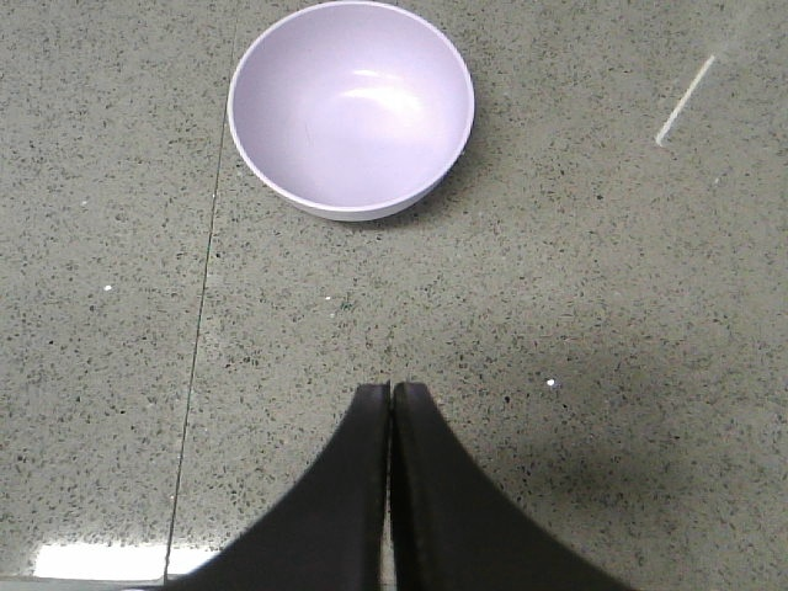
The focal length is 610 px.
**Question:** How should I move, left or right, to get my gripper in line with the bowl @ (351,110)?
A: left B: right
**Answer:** A: left

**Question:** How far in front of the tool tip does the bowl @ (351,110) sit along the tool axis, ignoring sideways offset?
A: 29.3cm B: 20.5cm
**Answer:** A: 29.3cm

